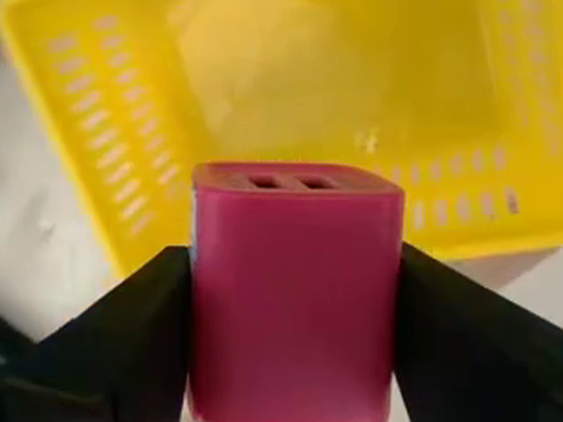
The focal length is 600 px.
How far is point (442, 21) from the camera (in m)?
0.198
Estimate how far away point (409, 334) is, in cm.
9.1
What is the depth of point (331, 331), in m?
0.089
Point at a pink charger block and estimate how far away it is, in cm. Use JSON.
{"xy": [298, 224], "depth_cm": 8.7}
